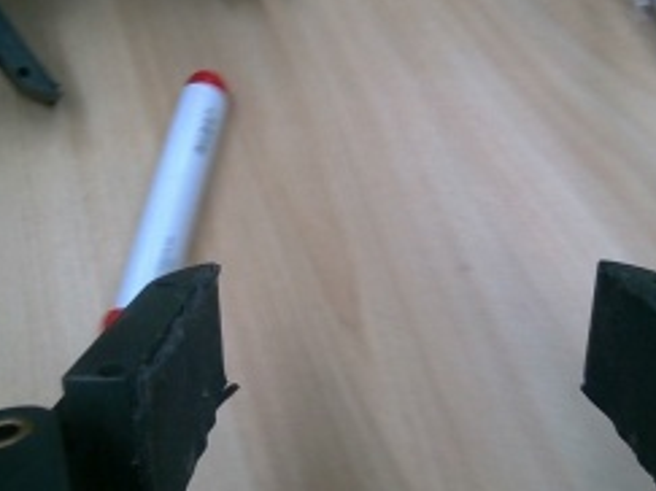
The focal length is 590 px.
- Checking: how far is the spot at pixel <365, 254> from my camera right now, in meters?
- Roughly 0.179 meters from the viewpoint.
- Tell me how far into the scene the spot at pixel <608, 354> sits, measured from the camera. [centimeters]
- The depth is 9.1 centimeters.
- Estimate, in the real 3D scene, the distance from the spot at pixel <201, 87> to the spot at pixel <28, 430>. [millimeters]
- Straight line: 146 millimeters.
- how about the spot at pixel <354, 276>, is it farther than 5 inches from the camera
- yep
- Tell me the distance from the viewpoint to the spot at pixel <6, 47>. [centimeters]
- The spot at pixel <6, 47> sits about 18.7 centimeters away.
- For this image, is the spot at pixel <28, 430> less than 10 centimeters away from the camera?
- yep
